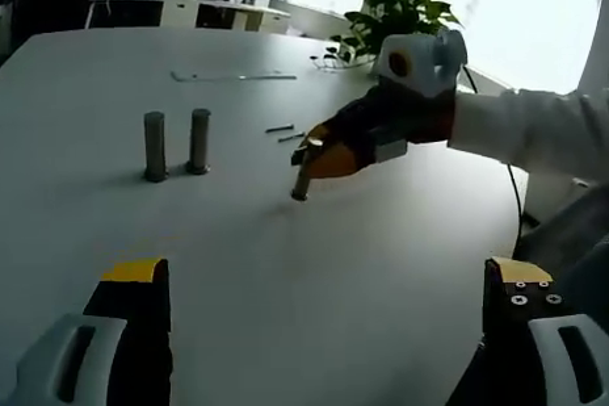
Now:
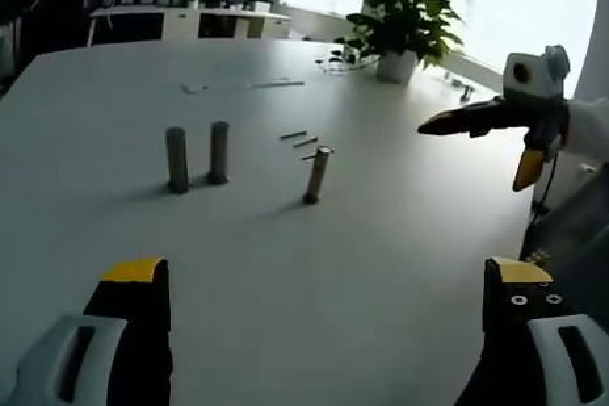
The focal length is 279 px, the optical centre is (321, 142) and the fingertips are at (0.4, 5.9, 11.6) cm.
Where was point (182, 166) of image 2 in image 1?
[160, 153]
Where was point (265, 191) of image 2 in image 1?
[247, 184]
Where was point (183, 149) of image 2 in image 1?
[161, 135]
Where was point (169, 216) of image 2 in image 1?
[147, 204]
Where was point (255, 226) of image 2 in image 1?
[234, 220]
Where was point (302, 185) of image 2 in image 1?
[287, 181]
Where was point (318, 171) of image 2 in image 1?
[306, 167]
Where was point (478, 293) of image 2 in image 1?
[473, 295]
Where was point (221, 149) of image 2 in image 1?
[201, 137]
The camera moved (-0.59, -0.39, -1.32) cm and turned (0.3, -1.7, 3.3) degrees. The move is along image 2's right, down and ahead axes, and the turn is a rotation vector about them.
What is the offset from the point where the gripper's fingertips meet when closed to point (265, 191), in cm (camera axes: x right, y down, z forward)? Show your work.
In image 1: (247, 184)
Lens distortion: small
With the camera's turn undone = (247, 184) rotated by (-0.3, 1.7, -3.3) degrees = (258, 189)
Disparity in x = 258 − 265 = -7 px, too small to triangulate
Depth by eye ≈ 29.2 cm
Right of the camera = (x − centre x) × depth / focal length = (265 − 321) × 29.2 / 279 = -5.9 cm
Down from the camera = (y − centre y) × depth / focal length = (191 − 142) × 29.2 / 279 = 5.1 cm
From the fingertips = (right, down, depth) − fingertips = (-5.9, 5.1, 29.2) − (0.4, 5.9, 11.6) = (-6.3, -0.8, 17.6) cm
Between the fingers? no
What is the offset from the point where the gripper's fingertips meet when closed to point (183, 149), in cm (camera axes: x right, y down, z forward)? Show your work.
In image 1: (161, 135)
Lens distortion: too large to triangulate
Depth by eye ≈ 23.9 cm
Right of the camera ≈ -13.0 cm
Down from the camera ≈ 0.6 cm
From the fingertips = (right, down, depth) − fingertips = (-13.0, 0.6, 23.9) − (0.4, 5.9, 11.6) = (-13.4, -5.3, 12.3) cm
Between the fingers? no
